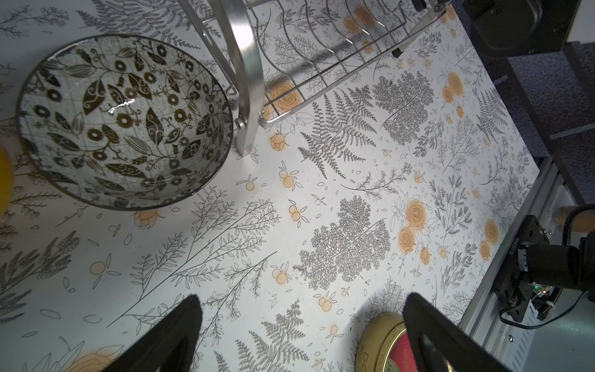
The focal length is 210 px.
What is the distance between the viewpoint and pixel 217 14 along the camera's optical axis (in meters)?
0.099

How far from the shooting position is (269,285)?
0.686ft

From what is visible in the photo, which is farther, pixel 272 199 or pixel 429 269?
pixel 429 269

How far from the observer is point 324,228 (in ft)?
0.802

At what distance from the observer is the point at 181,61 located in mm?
165

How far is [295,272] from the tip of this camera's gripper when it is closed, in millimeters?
131

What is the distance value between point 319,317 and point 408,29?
0.470 metres

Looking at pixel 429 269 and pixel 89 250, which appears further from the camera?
pixel 429 269

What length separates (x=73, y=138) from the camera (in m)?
0.147

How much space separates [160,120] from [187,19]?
4.70 inches

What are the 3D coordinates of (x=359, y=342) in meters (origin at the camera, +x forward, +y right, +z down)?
(0.236, 0.066, 0.166)

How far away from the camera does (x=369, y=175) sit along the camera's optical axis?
11.25 inches

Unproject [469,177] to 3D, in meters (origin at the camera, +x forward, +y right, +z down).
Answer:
(0.374, 0.301, -0.012)

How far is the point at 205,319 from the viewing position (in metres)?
0.183

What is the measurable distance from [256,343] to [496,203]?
46.7cm

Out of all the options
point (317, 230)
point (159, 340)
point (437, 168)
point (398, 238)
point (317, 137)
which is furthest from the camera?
point (437, 168)

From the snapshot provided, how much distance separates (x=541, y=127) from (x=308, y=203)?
67.0 cm

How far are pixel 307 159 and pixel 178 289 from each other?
0.175 meters

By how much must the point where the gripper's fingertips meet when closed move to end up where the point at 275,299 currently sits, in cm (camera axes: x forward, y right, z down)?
(11.4, -2.5, 5.7)

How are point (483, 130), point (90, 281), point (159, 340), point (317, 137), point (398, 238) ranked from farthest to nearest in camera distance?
point (483, 130) > point (398, 238) > point (317, 137) > point (90, 281) > point (159, 340)

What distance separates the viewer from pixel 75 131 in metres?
0.149

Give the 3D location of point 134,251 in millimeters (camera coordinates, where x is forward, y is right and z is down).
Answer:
(173, -138, 52)

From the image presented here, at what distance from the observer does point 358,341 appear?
236 millimetres

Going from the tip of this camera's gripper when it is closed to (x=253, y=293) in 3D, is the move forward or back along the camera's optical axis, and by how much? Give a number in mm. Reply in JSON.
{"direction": "forward", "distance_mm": 107}

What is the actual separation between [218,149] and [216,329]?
14.8cm

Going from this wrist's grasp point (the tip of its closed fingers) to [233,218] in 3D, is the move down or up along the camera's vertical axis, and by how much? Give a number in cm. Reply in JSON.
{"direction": "up", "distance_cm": 1.9}

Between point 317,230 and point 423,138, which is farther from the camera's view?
point 423,138
